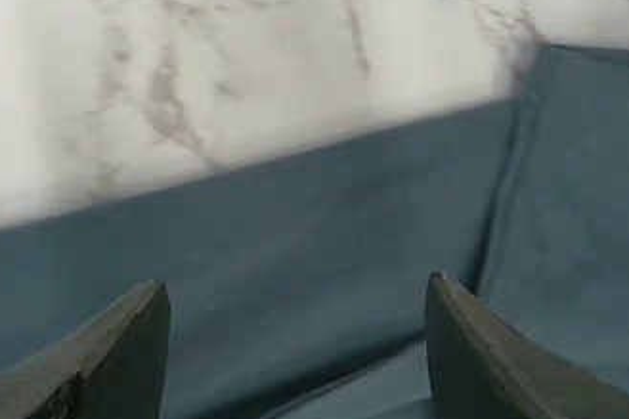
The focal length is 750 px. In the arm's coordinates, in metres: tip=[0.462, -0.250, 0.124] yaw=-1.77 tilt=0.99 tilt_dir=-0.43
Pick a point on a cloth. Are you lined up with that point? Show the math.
Cloth: at (628, 217)
Going straight down, the gripper lands at: (194, 284)
Error right in the picture ≈ 0.169 m
Error up in the picture ≈ 0.023 m
Picture right, in the arm's axes = (cos(yaw), sin(yaw)) = (cos(-1.77), sin(-1.77)) = (-0.198, -0.980)
Picture up, in the arm's axes = (-sin(yaw), cos(yaw)) = (0.980, -0.198)
Move = error right × picture right + error up × picture up = 0.169 × (-0.198, -0.980) + 0.023 × (0.980, -0.198) = (-0.011, -0.170) m
Target = tip + move = (0.462, -0.250) + (-0.011, -0.170) = (0.451, -0.420) m
Distance to move = √((-0.011)² + (-0.170)²) = 0.170 m
Lined up (within 0.02 m)? 0.170 ≥ 0.02, so no
